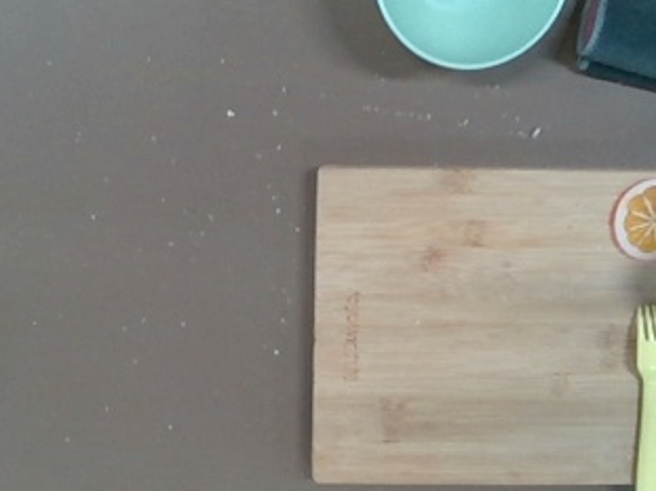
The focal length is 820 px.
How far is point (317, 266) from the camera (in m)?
0.574
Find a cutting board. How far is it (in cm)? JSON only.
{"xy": [479, 293], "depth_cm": 57.5}
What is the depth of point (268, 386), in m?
0.607
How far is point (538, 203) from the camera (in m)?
0.560
